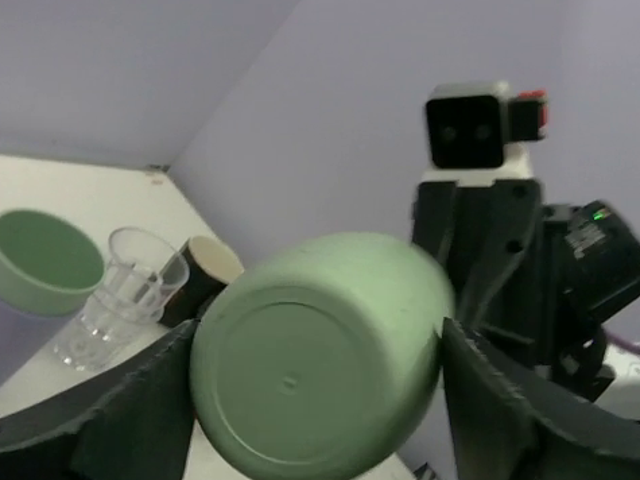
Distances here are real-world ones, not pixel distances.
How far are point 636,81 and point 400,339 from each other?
2.623 ft

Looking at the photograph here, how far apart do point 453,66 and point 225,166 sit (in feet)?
1.499

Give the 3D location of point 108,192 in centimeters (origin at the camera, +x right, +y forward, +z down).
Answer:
(-32.5, 83.0, -7.3)

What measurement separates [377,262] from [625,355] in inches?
13.94

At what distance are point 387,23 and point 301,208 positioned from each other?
347 mm

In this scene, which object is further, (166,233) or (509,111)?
(166,233)

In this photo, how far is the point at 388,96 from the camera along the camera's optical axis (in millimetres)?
896

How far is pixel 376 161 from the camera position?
90.7 cm

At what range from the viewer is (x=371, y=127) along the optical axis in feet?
2.986

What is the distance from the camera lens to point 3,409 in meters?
0.454

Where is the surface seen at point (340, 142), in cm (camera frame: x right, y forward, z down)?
(3.7, 93.4, -17.1)

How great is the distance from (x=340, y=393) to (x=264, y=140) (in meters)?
0.915

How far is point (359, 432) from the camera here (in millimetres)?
113

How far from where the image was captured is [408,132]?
2.897 ft

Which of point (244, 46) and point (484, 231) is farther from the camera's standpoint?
point (244, 46)

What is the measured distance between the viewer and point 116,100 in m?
0.844

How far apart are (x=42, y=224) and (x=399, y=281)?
1.273ft

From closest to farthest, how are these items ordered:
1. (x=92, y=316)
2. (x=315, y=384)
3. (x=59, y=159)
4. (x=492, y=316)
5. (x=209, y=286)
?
(x=315, y=384) → (x=492, y=316) → (x=92, y=316) → (x=209, y=286) → (x=59, y=159)

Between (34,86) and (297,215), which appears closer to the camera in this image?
(34,86)

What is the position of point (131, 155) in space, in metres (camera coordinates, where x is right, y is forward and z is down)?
(-0.339, 0.974, -0.151)

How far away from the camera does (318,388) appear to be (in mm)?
114

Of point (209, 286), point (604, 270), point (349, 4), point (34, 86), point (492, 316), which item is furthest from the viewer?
point (349, 4)

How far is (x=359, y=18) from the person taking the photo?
911 mm
